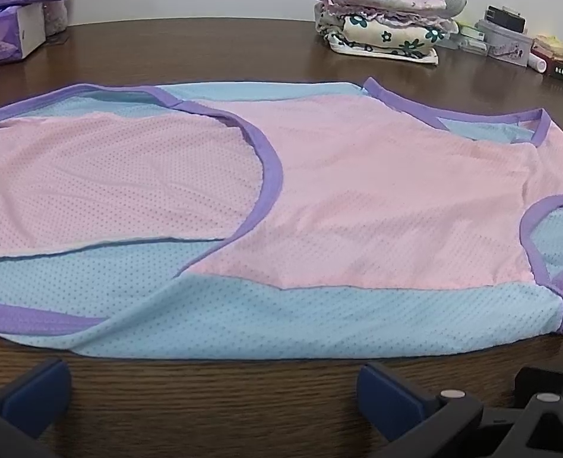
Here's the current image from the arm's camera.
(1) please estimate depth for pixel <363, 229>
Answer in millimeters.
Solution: 230 mm
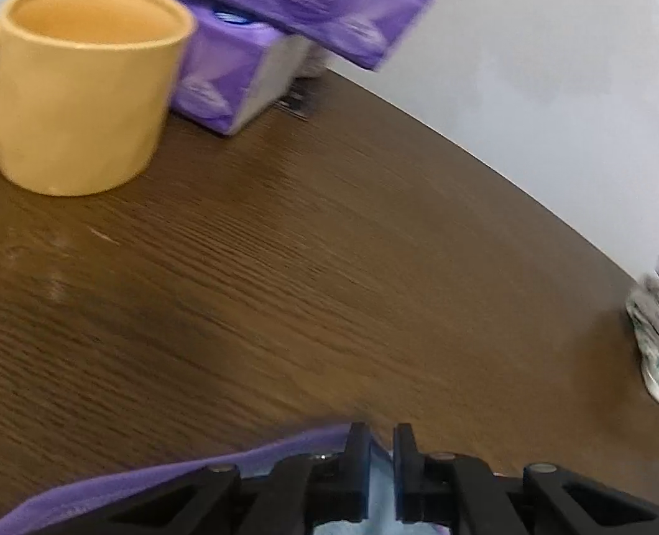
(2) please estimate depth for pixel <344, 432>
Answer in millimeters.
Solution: 176 mm
